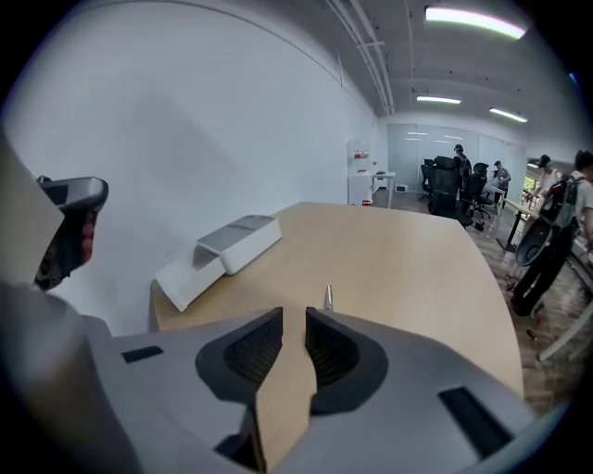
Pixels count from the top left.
Give the range difference of the point at (x=399, y=192) relative to the point at (x=350, y=274). Give it in inches. Digits only. 135.2
Give the range difference of the point at (x=351, y=190) relative to the point at (x=275, y=297). Give it in inches. Digits only. 57.5
Tell me how far into the scene the point at (x=333, y=248) sits, measured from the camera. Give it in inches. Digits only. 17.1
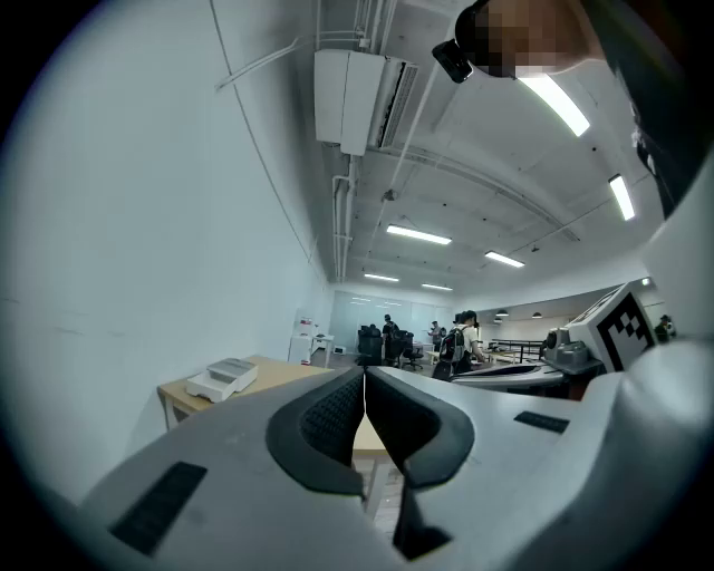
Give the range difference of the point at (x=380, y=244) relative to the point at (x=434, y=162). Give it in inches. Digits only. 115.7
Give the range difference of the point at (x=351, y=265) relative to the point at (x=312, y=183). Give it in inches. Digits only. 124.4
Tell me how far into the scene the point at (x=469, y=306) sits, measured from the camera. Give it in inches. Digits only. 189.5
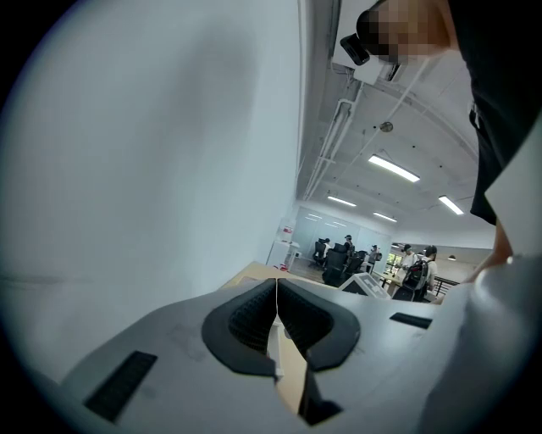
Give the range difference of the point at (x=374, y=152) relative to the point at (x=184, y=279). Give it in inches. Digits only. 85.3
Give the range difference of the point at (x=348, y=135) relative to the point at (x=204, y=163). Give it in inches. Digits only. 83.2
Tell me how far into the scene the point at (x=221, y=134) sits, measured from the camera. Give it in inches. Digits only. 10.1
